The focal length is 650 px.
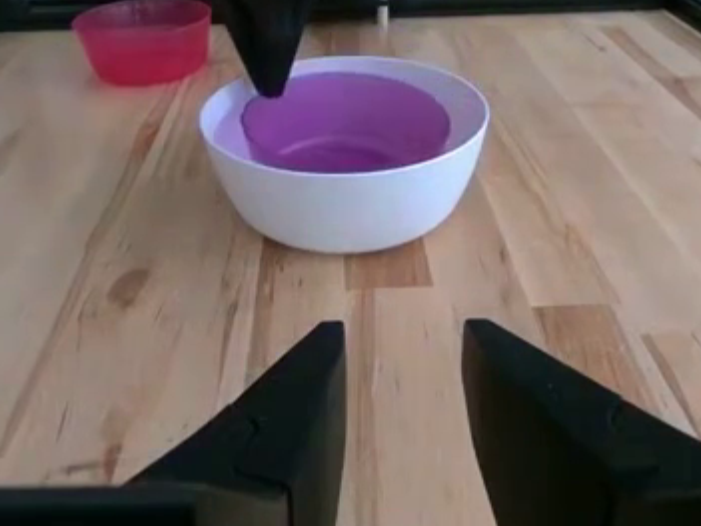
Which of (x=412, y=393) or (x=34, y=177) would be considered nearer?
(x=412, y=393)

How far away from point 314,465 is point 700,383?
0.258 meters

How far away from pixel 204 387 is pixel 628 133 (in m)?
0.350

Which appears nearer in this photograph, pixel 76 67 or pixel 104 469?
pixel 104 469

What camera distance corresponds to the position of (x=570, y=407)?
0.074 m

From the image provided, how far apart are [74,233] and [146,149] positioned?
10.7 cm

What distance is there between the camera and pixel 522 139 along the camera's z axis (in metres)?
0.456

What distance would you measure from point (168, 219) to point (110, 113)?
0.177 metres

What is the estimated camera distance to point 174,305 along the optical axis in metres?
0.323

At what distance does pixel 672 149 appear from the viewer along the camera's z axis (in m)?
0.440

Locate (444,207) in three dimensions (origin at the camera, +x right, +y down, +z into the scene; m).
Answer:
(0.051, -0.031, 0.351)

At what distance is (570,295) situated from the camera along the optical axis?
0.321m

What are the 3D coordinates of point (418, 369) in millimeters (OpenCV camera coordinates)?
(30, 46, 285)

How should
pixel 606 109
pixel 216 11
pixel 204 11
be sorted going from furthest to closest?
pixel 204 11 → pixel 606 109 → pixel 216 11

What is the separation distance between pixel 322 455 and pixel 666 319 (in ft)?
0.909

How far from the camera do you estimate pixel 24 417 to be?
270 mm

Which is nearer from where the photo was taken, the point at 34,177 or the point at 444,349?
the point at 444,349

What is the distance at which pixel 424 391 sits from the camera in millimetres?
276

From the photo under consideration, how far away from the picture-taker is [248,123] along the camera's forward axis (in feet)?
1.302

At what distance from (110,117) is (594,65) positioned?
0.415 metres

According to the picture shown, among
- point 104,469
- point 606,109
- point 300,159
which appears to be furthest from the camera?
point 606,109

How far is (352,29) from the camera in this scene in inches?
26.30

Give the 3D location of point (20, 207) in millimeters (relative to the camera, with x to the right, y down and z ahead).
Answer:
(-206, -35, 403)
